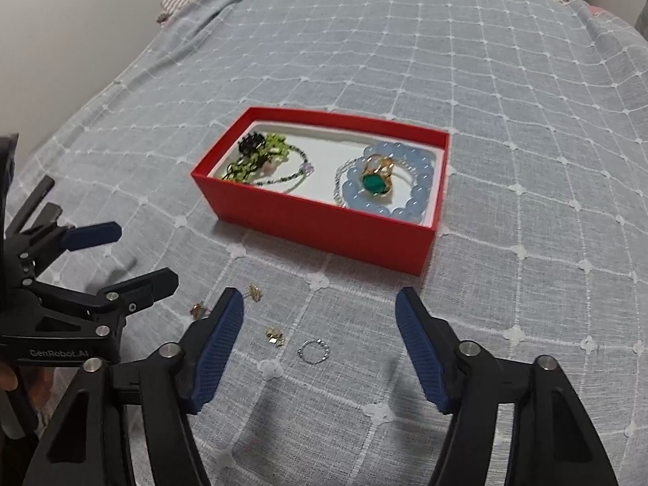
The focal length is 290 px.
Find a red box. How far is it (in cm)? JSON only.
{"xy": [330, 226], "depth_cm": 18.1}
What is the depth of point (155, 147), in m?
0.346
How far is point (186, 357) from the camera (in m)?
0.070
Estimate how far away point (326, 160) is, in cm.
21.9
